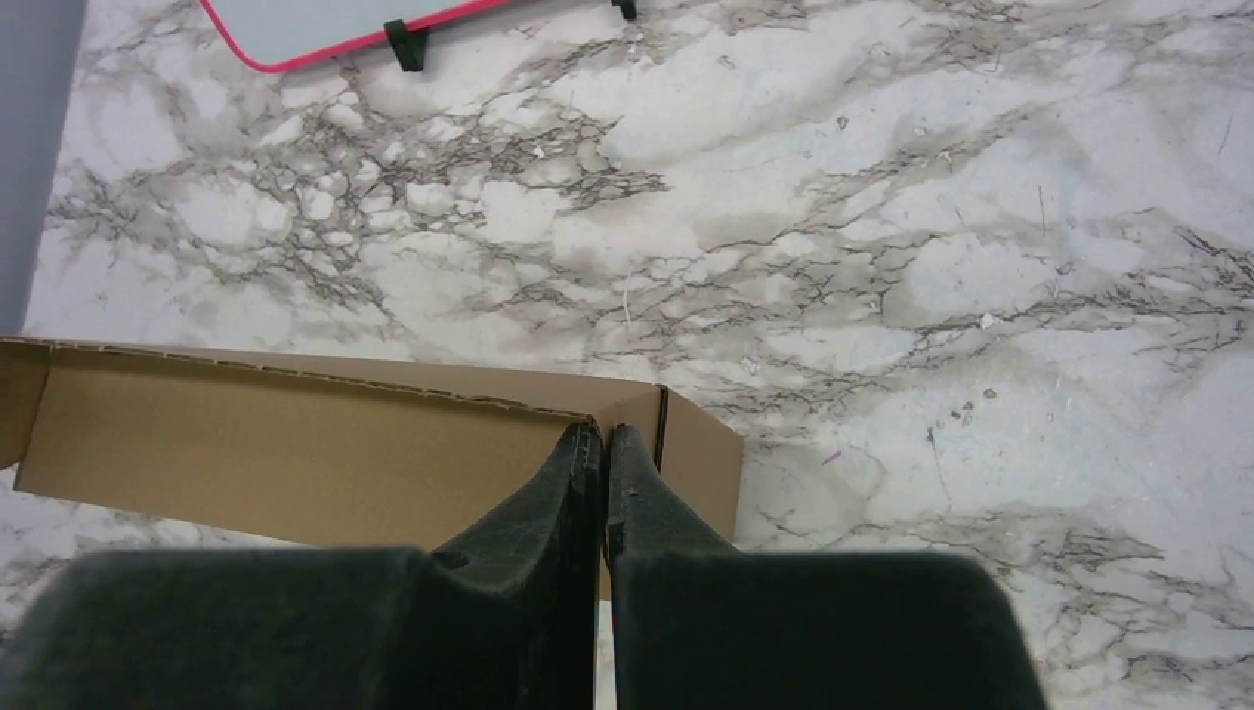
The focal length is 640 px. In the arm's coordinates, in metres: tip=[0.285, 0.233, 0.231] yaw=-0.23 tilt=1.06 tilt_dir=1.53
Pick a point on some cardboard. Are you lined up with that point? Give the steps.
Cardboard: at (306, 450)
Where the gripper would land if lowered straight down: (721, 448)
Gap right in the image: about -0.121 m
Gap up in the image: about -0.001 m
Image right, in the arm's axes = (cos(yaw), sin(yaw)) = (cos(-0.23), sin(-0.23)) = (0.974, -0.228)
Image up, in the arm's axes = (-sin(yaw), cos(yaw)) = (0.228, 0.974)
Move = gap right * image right + gap up * image up = -0.121 * (0.974, -0.228) + (-0.001) * (0.228, 0.974) = (-0.118, 0.027) m
New position = tip + move = (0.285, 0.233) + (-0.118, 0.027) = (0.167, 0.260) m
Length of the move = sqrt((-0.118)^2 + 0.027^2) = 0.121 m
Lined up (within 0.02 m)? 0.121 >= 0.02, so no
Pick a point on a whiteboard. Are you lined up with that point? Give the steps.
Whiteboard: at (284, 33)
Where the gripper would land if lowered straight down: (721, 448)
Gap right in the image: about -0.297 m
Gap up in the image: about 0.285 m
Image right, in the arm's axes = (cos(yaw), sin(yaw)) = (cos(-0.23), sin(-0.23)) = (0.974, -0.228)
Image up, in the arm's axes = (-sin(yaw), cos(yaw)) = (0.228, 0.974)
Move = gap right * image right + gap up * image up = -0.297 * (0.974, -0.228) + 0.285 * (0.228, 0.974) = (-0.224, 0.345) m
New position = tip + move = (0.285, 0.233) + (-0.224, 0.345) = (0.061, 0.578) m
Length of the move = sqrt((-0.224)^2 + 0.345^2) = 0.411 m
Lined up (within 0.02 m)? 0.411 >= 0.02, so no
